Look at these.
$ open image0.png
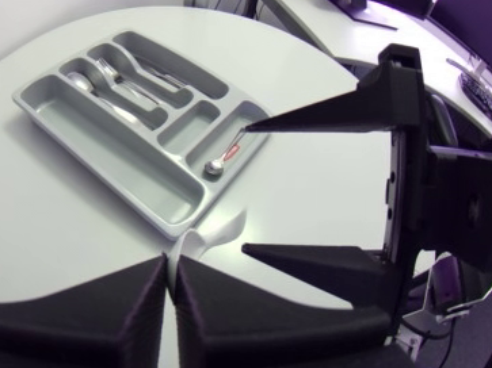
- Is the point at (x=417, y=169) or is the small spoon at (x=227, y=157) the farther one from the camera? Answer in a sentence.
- Of the point at (x=417, y=169) and the small spoon at (x=227, y=157), the camera is farther from the small spoon at (x=227, y=157).
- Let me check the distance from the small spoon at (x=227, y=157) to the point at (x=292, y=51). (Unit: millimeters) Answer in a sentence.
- A string stretched from the small spoon at (x=227, y=157) to the point at (x=292, y=51) would measure 420 mm.
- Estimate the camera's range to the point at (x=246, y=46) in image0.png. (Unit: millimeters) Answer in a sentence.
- The z-distance from the camera to the point at (x=246, y=46) in image0.png is 695 mm.
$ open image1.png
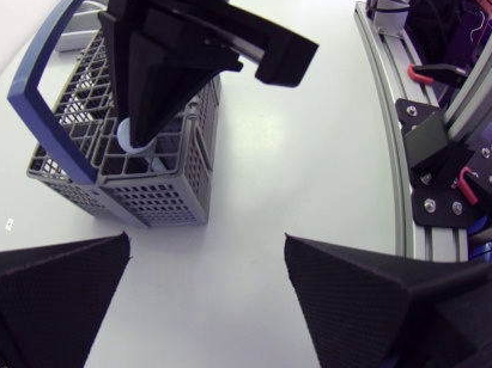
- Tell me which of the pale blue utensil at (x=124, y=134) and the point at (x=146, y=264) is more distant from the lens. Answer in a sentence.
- Between the pale blue utensil at (x=124, y=134) and the point at (x=146, y=264), the object deeper in the scene is the point at (x=146, y=264).
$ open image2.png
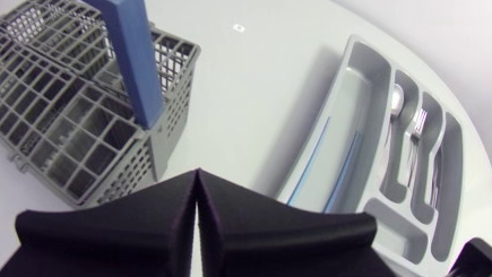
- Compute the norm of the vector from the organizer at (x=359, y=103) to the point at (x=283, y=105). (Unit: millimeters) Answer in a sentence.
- distance from the organizer at (x=359, y=103) to the point at (x=283, y=105) is roughly 136 mm
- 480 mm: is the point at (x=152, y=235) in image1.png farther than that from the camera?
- No.
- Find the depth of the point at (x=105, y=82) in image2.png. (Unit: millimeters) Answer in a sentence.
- The picture puts the point at (x=105, y=82) in image2.png at a depth of 159 mm.
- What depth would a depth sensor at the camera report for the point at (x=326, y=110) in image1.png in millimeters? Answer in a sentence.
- By my estimate, the point at (x=326, y=110) in image1.png is 338 mm from the camera.
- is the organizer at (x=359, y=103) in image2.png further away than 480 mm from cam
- No.
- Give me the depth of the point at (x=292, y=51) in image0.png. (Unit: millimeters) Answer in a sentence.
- The depth of the point at (x=292, y=51) in image0.png is 736 mm.
